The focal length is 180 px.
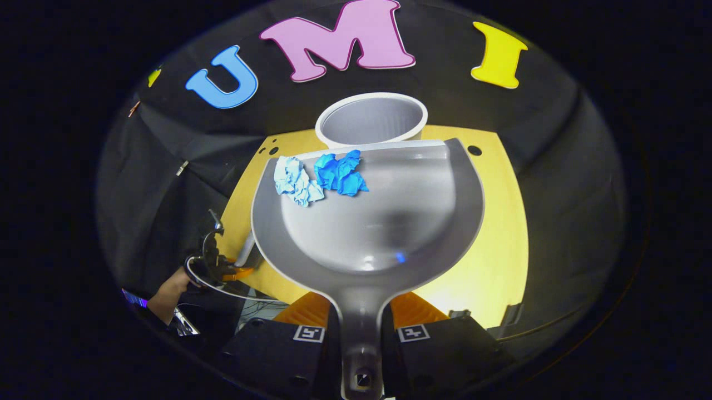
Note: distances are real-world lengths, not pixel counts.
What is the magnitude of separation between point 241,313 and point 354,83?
1.741 m

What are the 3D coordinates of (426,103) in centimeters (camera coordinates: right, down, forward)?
(20.5, -33.5, 41.3)

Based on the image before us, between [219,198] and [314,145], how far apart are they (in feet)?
2.396

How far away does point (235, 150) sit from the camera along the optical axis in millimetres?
736

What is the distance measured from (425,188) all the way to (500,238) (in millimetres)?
345

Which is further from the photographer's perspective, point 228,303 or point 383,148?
point 228,303

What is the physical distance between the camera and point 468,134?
482mm

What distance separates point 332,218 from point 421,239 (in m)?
0.083

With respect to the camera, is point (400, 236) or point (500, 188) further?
point (500, 188)

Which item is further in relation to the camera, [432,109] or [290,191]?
[432,109]

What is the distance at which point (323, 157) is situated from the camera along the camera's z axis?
0.169m

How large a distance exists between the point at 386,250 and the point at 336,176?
9.0 cm

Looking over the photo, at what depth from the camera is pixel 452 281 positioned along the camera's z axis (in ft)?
1.033

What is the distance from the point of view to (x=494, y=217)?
1.139 feet

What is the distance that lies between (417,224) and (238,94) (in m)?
0.704

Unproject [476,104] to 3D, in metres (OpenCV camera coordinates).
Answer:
(0.338, -0.321, 0.336)

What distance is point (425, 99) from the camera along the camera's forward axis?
0.396 meters

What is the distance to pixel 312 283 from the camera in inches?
4.58

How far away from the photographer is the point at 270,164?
0.565 ft

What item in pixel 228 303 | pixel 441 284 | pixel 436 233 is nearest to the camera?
pixel 436 233

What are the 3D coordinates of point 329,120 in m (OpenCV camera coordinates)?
(-0.059, -0.204, 0.341)

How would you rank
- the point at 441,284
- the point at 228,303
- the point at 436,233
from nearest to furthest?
the point at 436,233 < the point at 441,284 < the point at 228,303

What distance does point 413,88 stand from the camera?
361 millimetres
